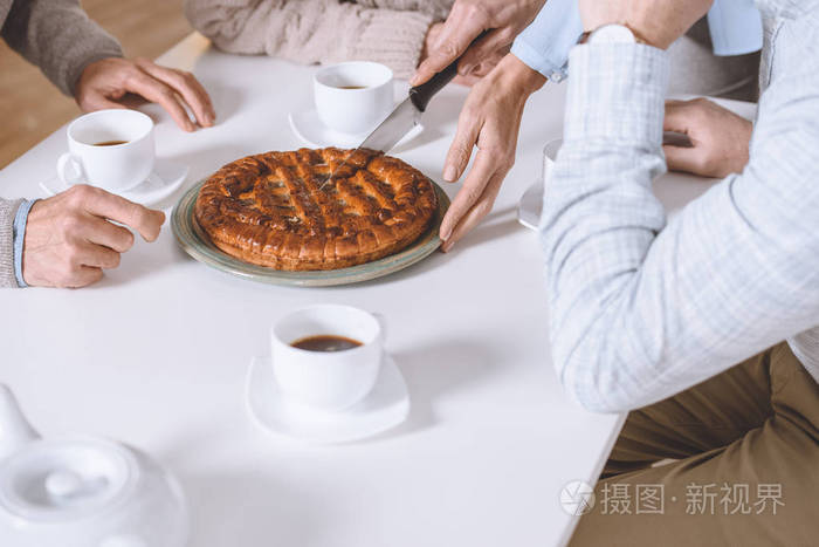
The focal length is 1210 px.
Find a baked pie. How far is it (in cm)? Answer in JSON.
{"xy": [316, 209], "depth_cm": 131.4}
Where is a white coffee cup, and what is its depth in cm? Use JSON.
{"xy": [327, 366], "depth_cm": 102.6}
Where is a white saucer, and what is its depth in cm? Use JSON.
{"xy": [325, 422], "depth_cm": 106.5}
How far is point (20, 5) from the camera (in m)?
1.76
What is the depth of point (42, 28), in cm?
172.9
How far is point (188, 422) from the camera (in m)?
1.07
